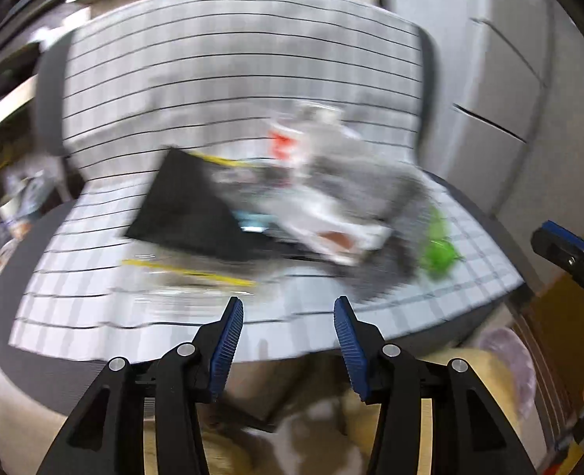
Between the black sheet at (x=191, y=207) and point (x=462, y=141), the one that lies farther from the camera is point (x=462, y=141).
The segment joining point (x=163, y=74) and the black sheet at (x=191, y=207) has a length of 25.5 cm.
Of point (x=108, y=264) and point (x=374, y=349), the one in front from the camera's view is point (x=374, y=349).
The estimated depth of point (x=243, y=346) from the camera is 17.2 cm.
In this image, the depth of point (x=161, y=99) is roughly 29.7 cm.
